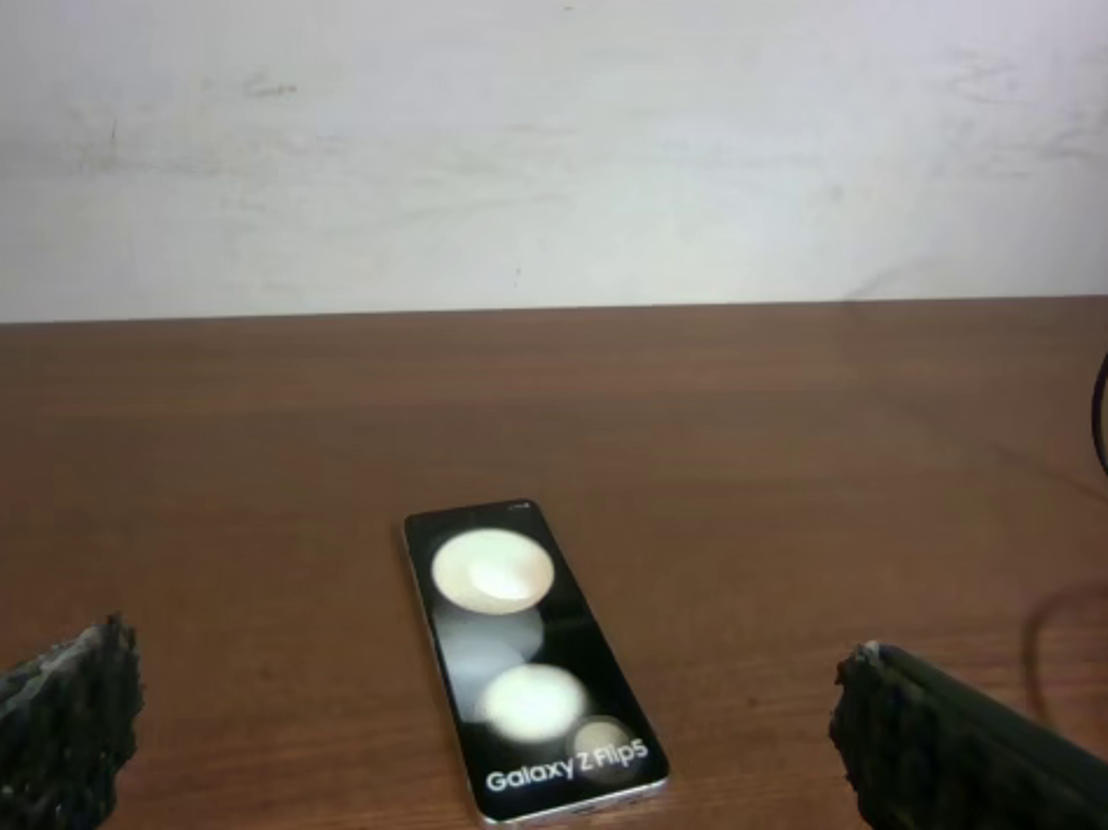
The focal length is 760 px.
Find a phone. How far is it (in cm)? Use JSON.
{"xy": [527, 667], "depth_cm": 30.7}
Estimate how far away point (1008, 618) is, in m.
0.343
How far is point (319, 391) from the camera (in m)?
0.498
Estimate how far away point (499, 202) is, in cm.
59.5
